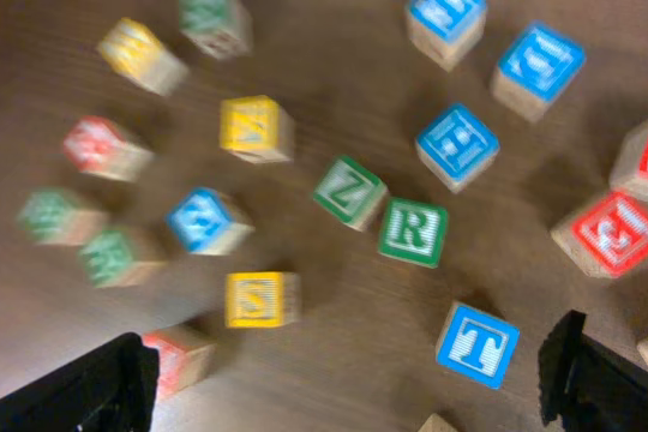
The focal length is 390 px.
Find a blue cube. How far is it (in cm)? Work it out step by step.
Location: (478, 340)
Edge pixels: (443, 331), (510, 360)
Apparent size = √((510 - 443)² + (360 - 331)²) = 73 px
Physical size ≈ 3.3 cm
Distance from the camera = focal length × physical size / apparent size = 390 × 3.3 / 73 = 17.6 cm
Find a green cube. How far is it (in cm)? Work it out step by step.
Location: (413, 229)
Edge pixels: (383, 224), (443, 239)
Apparent size = √((443 - 383)² + (239 - 224)²) = 62 px
Physical size ≈ 3.2 cm
Distance from the camera = focal length × physical size / apparent size = 390 × 3.2 / 62 = 20.1 cm
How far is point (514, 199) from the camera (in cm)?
22.1
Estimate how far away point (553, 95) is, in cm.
19.4
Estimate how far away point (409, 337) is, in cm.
22.5
